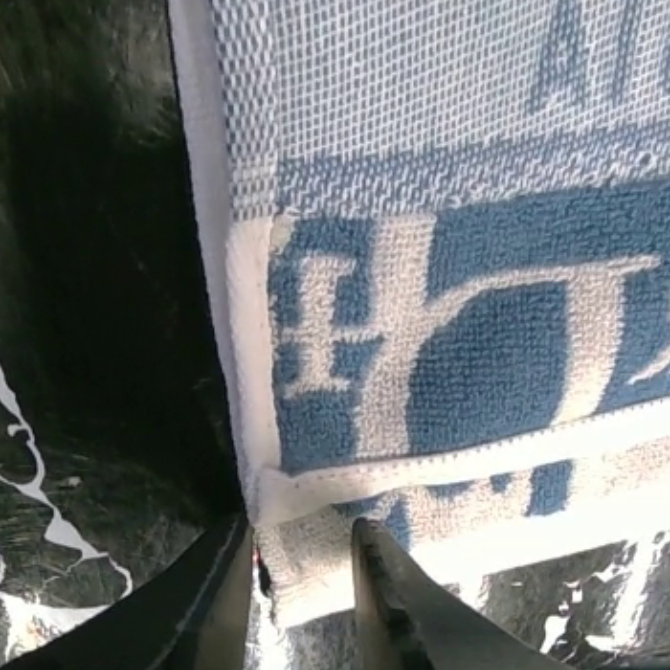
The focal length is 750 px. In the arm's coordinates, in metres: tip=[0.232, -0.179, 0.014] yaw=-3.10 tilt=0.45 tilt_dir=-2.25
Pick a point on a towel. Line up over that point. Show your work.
Towel: at (559, 244)
Spot straight below the gripper: (296, 532)
Error right in the picture ~ 0.046 m
Error up in the picture ~ 0.056 m
Picture right, in the arm's axes = (cos(yaw), sin(yaw)) = (cos(-3.10), sin(-3.10)) = (-0.999, -0.042)
Picture up, in the arm's axes = (-sin(yaw), cos(yaw)) = (0.042, -0.999)
Move = error right * picture right + error up * picture up = 0.046 * (-0.999, -0.042) + 0.056 * (0.042, -0.999) = (-0.044, -0.058) m
New position = tip + move = (0.232, -0.179) + (-0.044, -0.058) = (0.188, -0.237) m
Length of the move = sqrt((-0.044)**2 + (-0.058)**2) = 0.073 m
Lined up before the move (within 0.02 m)? 0.073 >= 0.02, so no
